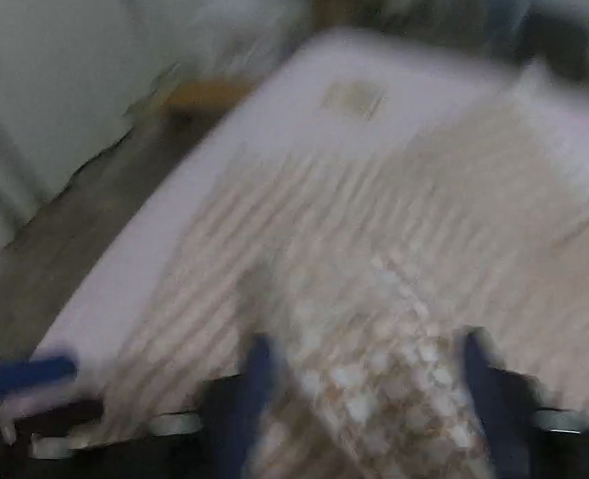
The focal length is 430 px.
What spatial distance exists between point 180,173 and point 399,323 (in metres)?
0.235

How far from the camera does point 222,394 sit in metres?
0.097

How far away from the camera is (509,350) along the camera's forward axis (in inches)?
7.83

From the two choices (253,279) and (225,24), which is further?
(225,24)

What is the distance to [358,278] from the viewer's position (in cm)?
23.8

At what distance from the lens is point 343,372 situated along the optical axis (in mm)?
199

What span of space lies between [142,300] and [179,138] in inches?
36.06

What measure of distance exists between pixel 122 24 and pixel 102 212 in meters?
0.617

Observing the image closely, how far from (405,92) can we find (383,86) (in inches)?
0.89

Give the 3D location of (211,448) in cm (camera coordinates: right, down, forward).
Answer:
(-1.9, 4.3, 8.1)

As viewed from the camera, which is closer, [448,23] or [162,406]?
[162,406]

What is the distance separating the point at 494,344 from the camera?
0.203m

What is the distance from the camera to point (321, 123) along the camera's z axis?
0.353 meters

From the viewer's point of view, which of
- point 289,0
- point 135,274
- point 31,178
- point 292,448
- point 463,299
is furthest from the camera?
point 289,0

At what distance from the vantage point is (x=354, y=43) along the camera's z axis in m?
0.435

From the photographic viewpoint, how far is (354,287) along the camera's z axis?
234 millimetres

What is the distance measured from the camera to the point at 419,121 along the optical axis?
34.1 cm

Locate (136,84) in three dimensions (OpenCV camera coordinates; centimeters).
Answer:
(-55.7, -51.9, 132.0)

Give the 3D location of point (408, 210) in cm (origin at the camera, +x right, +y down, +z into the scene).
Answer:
(7.1, -1.8, 25.9)

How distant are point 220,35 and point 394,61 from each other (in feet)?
3.272

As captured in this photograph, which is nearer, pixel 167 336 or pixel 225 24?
pixel 167 336

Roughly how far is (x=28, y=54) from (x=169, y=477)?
4.126 ft

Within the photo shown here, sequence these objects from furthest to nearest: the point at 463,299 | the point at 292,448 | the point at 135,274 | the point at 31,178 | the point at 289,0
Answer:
the point at 289,0, the point at 31,178, the point at 135,274, the point at 463,299, the point at 292,448
